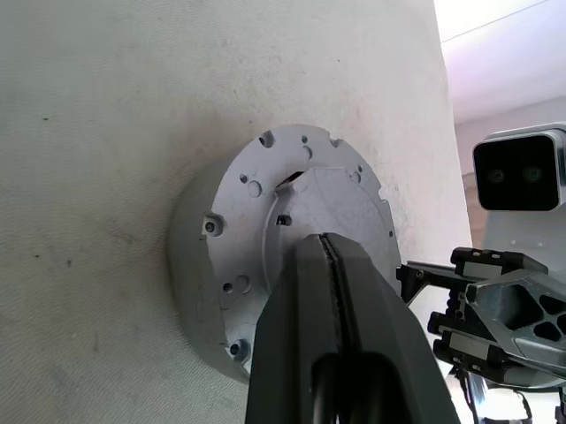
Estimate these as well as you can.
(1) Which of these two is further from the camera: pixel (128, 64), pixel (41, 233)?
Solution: pixel (128, 64)
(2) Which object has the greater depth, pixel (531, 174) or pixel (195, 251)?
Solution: pixel (531, 174)
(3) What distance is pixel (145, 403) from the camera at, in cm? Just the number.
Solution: 10.0
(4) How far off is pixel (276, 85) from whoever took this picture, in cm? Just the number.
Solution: 17.2
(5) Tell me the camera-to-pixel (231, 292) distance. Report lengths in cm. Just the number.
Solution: 9.5
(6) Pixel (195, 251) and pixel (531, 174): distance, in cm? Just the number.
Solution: 16.7
